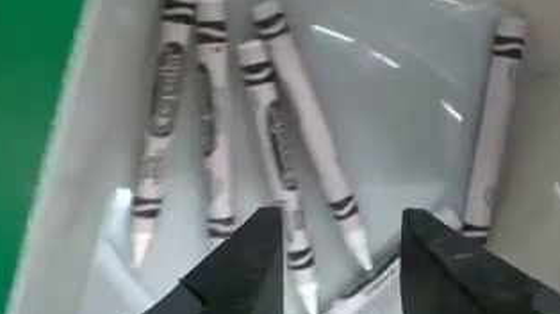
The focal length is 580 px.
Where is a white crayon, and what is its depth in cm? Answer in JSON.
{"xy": [271, 24], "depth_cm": 17.9}
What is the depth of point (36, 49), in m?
0.181
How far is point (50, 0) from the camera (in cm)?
18.0
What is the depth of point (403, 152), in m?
0.189
